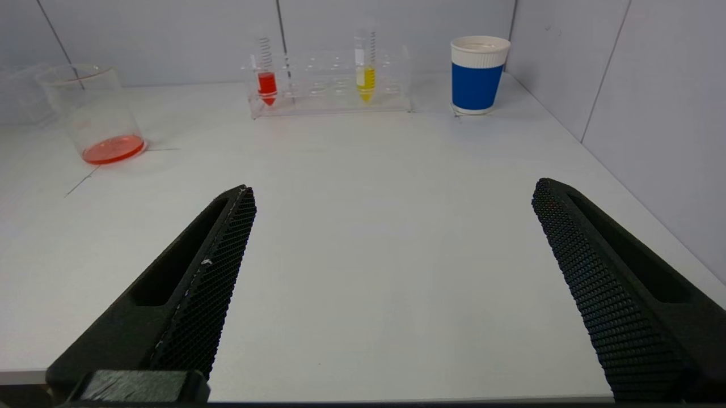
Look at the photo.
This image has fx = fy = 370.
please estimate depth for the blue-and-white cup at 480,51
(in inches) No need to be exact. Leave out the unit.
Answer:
18
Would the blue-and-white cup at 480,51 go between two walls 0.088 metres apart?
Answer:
yes
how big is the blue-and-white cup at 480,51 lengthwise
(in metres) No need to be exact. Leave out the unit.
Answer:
0.11
